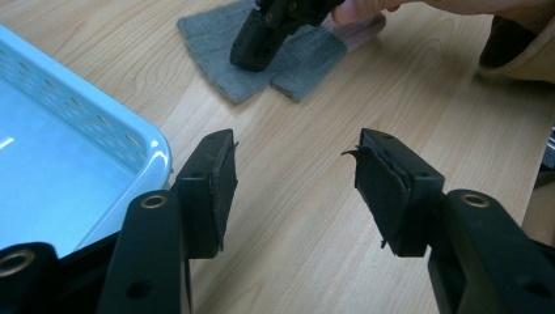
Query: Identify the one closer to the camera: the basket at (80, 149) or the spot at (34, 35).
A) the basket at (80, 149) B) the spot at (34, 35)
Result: A) the basket at (80, 149)
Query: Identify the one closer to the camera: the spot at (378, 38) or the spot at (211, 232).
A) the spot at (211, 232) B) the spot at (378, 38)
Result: A) the spot at (211, 232)
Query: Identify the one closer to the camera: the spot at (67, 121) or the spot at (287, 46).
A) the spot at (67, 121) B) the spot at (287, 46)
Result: A) the spot at (67, 121)
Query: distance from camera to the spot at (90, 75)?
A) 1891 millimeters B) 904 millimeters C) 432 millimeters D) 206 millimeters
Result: D) 206 millimeters
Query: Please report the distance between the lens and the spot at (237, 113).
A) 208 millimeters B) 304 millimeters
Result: A) 208 millimeters
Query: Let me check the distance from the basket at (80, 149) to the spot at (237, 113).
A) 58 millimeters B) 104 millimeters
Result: B) 104 millimeters
